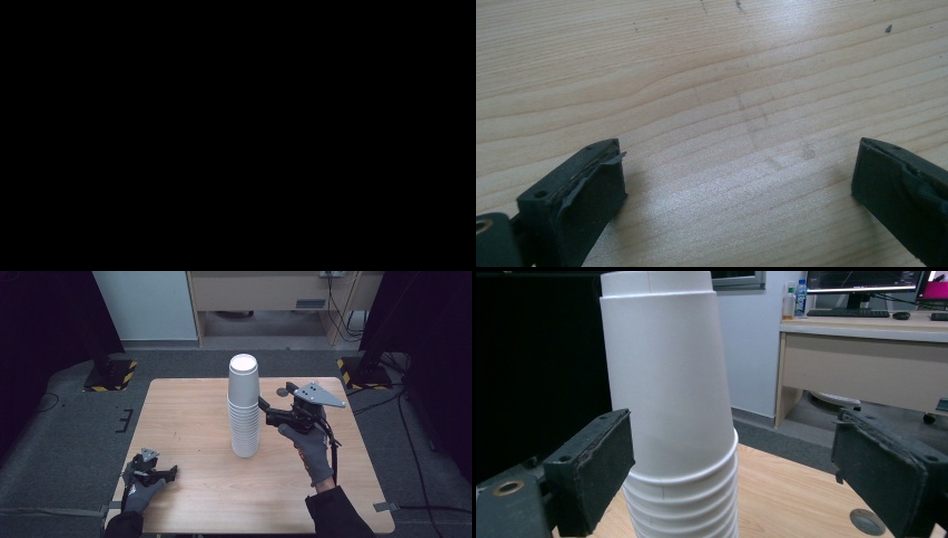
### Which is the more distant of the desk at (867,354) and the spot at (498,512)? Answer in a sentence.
Between the desk at (867,354) and the spot at (498,512), the one lying at greater depth is the desk at (867,354).

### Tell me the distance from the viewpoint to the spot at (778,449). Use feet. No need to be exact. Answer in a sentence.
The estimated depth of the spot at (778,449) from the camera is 5 ft.

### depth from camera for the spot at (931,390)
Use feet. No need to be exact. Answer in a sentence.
Seen from the camera, the spot at (931,390) lies at a depth of 4 ft.

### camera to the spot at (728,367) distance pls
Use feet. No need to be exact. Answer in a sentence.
The depth of the spot at (728,367) is 6 ft.

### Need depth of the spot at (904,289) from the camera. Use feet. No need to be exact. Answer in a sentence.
The z-distance from the camera to the spot at (904,289) is 5 ft.

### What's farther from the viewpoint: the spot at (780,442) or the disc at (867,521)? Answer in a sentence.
Of the spot at (780,442) and the disc at (867,521), the camera is farther from the spot at (780,442).

